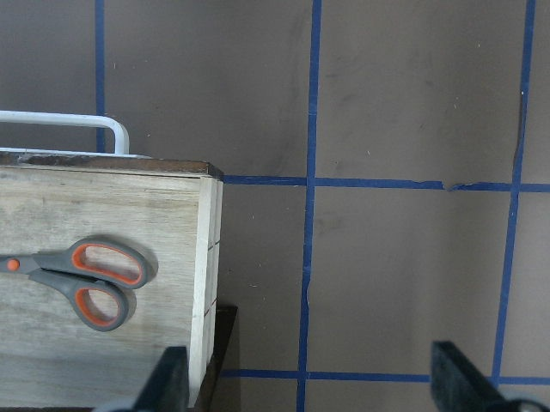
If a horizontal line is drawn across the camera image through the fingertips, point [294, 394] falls below it.
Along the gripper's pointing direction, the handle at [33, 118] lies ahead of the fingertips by 17 cm.
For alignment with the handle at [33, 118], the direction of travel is left.
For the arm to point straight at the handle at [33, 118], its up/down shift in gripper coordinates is 11 cm up.
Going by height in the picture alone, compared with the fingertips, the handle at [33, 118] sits higher.
